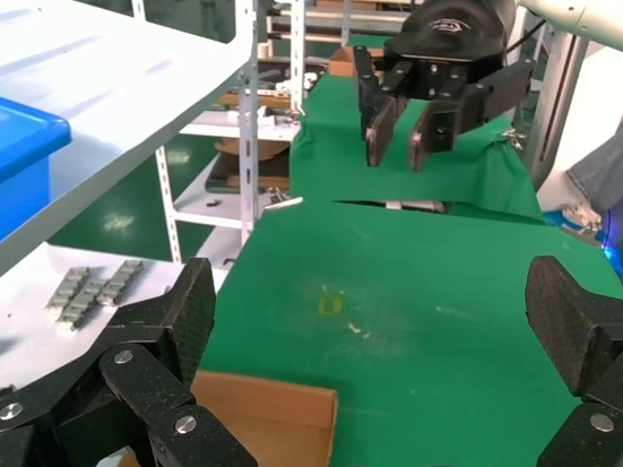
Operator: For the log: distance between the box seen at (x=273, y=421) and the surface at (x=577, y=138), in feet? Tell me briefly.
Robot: I'd say 5.7 ft.
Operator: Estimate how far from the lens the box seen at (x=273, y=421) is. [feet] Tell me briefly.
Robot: About 1.8 ft from the camera.
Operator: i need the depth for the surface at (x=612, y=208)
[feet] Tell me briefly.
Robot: 6.4 ft from the camera.
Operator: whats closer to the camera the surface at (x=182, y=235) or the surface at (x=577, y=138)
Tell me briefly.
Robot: The nearer one is the surface at (x=577, y=138).
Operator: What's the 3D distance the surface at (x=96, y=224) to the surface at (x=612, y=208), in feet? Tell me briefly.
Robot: Straight line: 7.3 ft.
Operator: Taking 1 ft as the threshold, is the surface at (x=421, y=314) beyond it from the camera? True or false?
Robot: True.
